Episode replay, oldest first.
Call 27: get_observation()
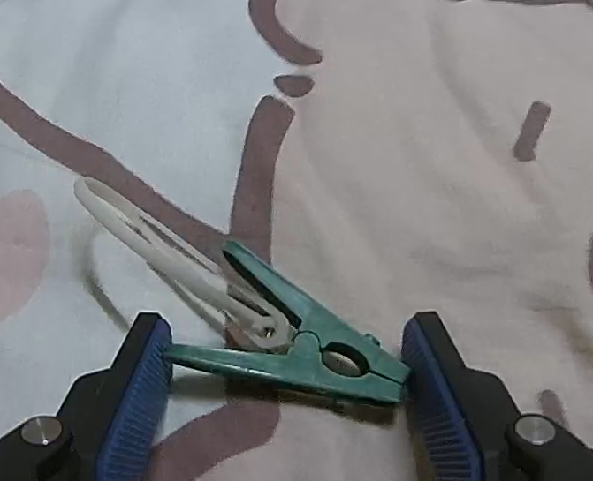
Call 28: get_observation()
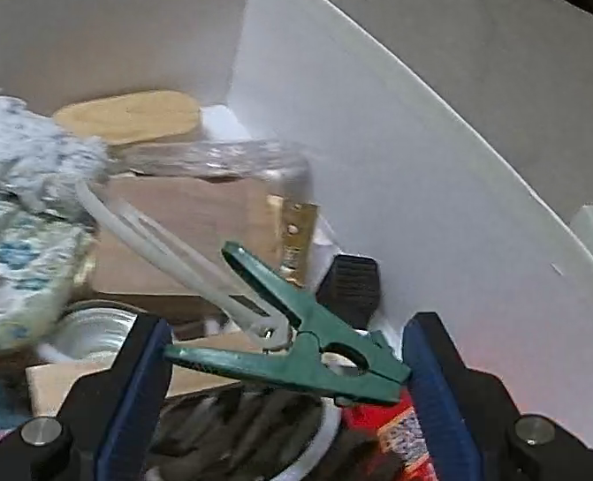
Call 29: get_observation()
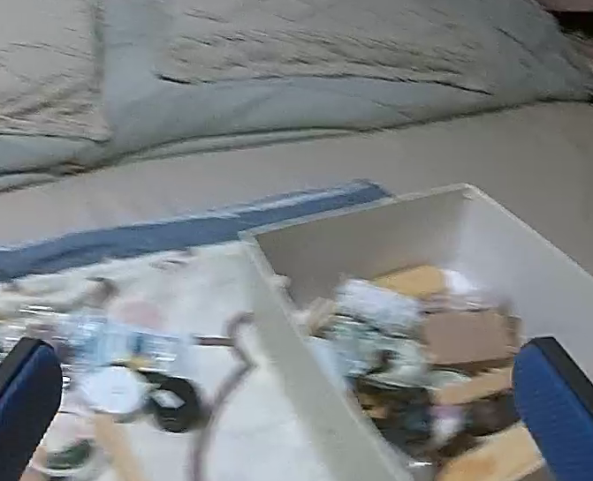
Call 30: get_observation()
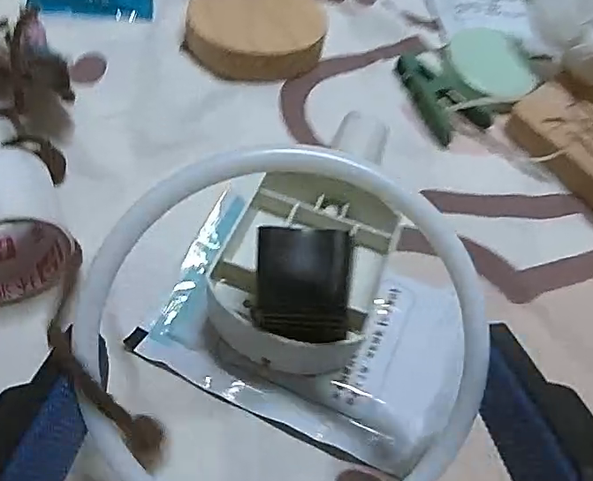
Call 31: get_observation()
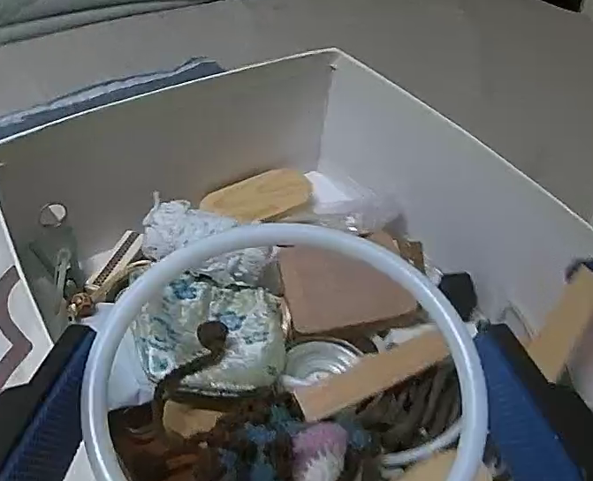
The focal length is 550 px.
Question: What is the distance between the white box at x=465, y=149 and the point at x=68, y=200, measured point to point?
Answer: That's roughly 25.7cm.

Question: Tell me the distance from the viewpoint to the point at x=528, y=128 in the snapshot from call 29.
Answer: That's 103.9cm.

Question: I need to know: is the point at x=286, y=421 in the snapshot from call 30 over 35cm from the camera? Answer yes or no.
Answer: no

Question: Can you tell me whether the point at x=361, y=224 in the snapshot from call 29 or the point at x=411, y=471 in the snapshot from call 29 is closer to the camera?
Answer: That would be the point at x=411, y=471 in the snapshot from call 29.

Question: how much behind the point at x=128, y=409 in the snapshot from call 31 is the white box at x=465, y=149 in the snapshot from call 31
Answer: 7.7cm behind.

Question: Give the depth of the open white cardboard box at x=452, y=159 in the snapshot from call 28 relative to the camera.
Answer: Somewhere near 21.1cm.

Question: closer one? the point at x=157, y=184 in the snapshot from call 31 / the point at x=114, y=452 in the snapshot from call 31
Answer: Looks like the point at x=114, y=452 in the snapshot from call 31.

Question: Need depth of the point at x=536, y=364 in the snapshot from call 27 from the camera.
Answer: I'd estimate 12.4cm.

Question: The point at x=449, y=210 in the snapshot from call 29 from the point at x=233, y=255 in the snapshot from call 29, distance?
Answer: Roughly 24.5cm.

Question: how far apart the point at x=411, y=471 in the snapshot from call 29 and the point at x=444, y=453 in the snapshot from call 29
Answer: Best guess: 4.9cm.

